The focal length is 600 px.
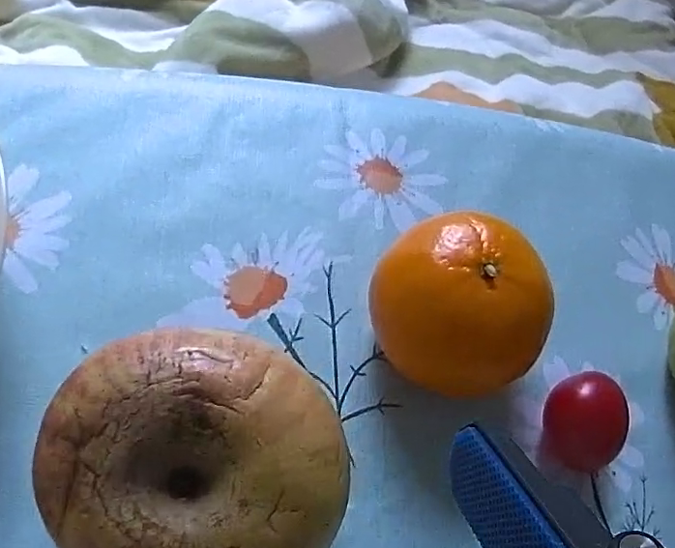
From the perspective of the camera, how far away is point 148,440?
110 mm

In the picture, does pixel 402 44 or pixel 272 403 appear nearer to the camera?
pixel 272 403

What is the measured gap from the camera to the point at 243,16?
0.440 meters

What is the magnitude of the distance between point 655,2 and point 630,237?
0.701 m

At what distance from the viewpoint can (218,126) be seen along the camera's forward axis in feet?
0.773

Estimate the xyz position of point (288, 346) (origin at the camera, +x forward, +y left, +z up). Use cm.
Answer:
(19.2, 1.5, -2.3)

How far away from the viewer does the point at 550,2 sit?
71.2 cm

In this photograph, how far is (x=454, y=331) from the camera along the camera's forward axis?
16.3cm

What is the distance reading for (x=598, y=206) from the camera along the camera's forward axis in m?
0.261

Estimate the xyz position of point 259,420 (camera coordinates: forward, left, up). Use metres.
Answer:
(0.115, 0.015, -0.029)

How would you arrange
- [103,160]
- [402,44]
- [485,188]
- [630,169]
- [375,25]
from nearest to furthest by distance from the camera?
1. [103,160]
2. [485,188]
3. [630,169]
4. [375,25]
5. [402,44]

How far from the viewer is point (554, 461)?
19.0 cm

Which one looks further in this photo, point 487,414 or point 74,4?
point 74,4

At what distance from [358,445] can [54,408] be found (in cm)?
9.6

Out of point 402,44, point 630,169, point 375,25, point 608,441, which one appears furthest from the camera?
point 402,44

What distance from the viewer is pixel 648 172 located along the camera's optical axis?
11.23 inches

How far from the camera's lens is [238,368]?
0.120 m

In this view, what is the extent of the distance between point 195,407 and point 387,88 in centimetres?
48.4

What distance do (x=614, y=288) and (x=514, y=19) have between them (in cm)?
55.6

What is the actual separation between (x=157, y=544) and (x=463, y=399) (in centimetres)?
11.9

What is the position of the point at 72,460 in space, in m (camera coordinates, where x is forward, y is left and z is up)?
(0.107, 0.052, -0.038)

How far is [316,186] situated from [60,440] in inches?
5.76

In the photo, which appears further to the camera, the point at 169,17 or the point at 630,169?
the point at 169,17
